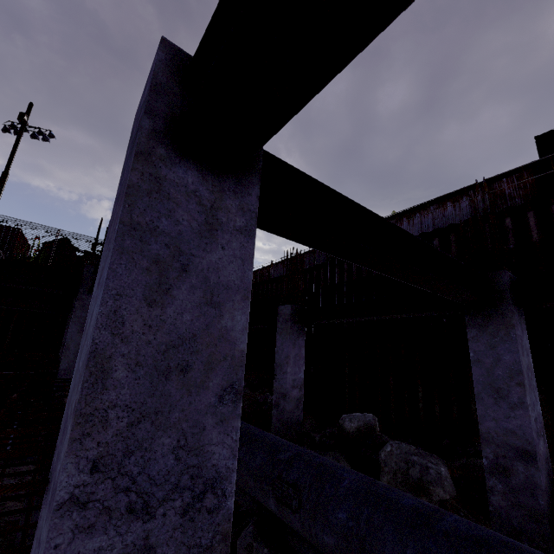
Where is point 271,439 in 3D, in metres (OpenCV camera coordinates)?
(-0.07, 2.04, 3.47)

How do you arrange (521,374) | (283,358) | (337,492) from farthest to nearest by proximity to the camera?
1. (283,358)
2. (521,374)
3. (337,492)

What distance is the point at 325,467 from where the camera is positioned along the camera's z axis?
2.71 meters

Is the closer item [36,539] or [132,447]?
[132,447]

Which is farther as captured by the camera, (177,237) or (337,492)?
(337,492)

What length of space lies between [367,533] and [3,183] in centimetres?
2531

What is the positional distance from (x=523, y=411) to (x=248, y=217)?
15.2 feet

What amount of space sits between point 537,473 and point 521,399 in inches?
33.4

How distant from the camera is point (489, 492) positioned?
3793 mm

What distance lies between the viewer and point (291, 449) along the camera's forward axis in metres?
3.15

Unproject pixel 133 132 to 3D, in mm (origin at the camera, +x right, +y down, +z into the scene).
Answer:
(-778, -788, 1505)

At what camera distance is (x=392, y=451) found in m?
5.68

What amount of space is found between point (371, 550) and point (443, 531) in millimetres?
528

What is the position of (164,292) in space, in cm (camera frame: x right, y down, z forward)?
(-45, 6, 110)

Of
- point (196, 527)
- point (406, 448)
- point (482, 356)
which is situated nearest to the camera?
point (196, 527)

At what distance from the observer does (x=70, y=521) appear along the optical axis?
0.82 m

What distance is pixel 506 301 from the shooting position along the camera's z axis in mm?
4070

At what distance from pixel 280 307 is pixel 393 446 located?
438cm

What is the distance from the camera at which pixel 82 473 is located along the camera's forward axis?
0.85 m

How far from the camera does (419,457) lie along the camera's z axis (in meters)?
5.44

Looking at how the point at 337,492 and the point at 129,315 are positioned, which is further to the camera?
the point at 337,492

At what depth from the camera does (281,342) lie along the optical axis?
8.01 metres

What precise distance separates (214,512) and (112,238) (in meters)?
1.14
